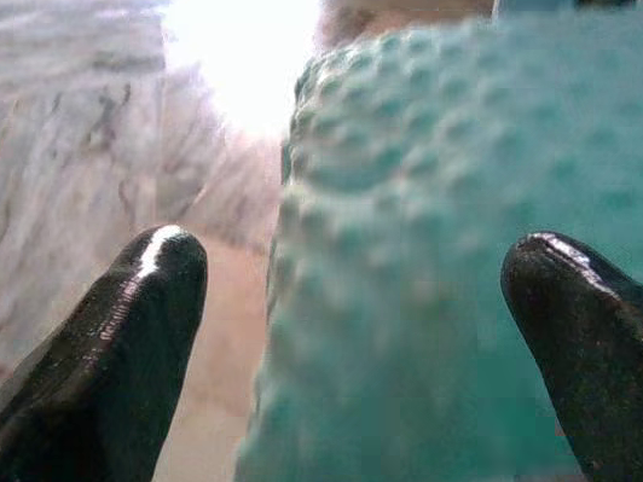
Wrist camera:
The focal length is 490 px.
- How far is the spot at (551, 354) from where the picture was taken?
- Approx. 87 mm.
- How far is the spot at (499, 470) from where the picture was taken?
- Approx. 123 mm.
- How far is the spot at (473, 259) from where the picture was taken?
- Approx. 132 mm.
- How far is the spot at (120, 161) from where the picture was taken?
- Approx. 896 mm.
- How far is the spot at (42, 236) from where the picture was taken?
- Approx. 792 mm.
- How far is the spot at (36, 231) from where the picture was taken?
- Approx. 800 mm.
